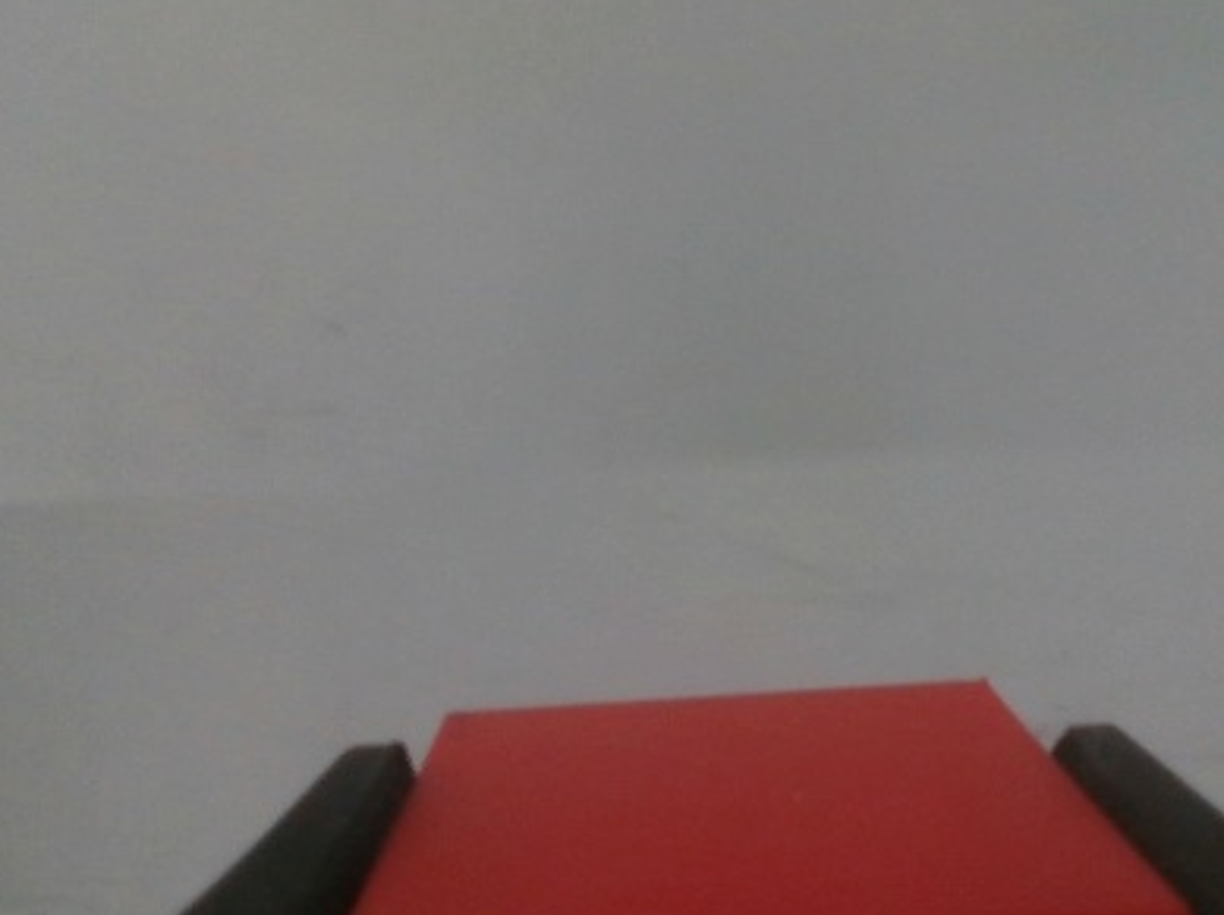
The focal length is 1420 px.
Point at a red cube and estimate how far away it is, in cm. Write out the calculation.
Position in the image: (788, 869)
Edge pixels: (379, 867), (1146, 867)
Size in pixels = 1146 - 379 = 767 px
Actual size ≈ 5.2 cm
Depth = focal length * actual size / size in pixels = 1420 * 5.2 / 767 = 9.6 cm
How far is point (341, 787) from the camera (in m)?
0.108
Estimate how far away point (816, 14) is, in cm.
22.4
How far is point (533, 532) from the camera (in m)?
0.217
